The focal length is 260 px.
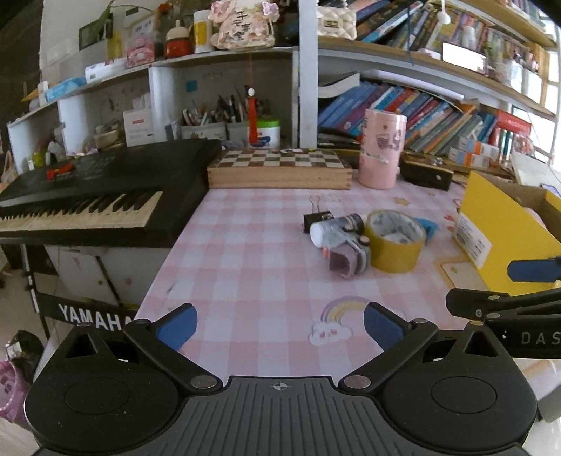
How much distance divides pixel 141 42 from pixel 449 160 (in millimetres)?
962

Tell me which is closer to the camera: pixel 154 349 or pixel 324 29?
pixel 154 349

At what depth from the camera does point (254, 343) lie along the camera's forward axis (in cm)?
22.5

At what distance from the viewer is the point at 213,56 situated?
0.558m

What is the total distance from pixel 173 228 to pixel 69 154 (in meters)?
0.683

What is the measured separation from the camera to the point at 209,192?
0.503 metres

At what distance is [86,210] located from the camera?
432mm

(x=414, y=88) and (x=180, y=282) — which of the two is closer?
(x=180, y=282)

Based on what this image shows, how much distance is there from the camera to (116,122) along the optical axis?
730mm

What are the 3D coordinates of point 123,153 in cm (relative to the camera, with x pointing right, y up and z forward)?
(-43.6, 24.1, 59.5)

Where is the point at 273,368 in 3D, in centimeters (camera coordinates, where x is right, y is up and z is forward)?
(-0.8, -10.8, 20.4)

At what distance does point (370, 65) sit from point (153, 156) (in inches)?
27.03

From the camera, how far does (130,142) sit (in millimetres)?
684

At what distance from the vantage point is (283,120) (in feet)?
2.594

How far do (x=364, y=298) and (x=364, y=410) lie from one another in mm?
234

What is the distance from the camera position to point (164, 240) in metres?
0.385

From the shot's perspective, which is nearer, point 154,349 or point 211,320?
point 154,349
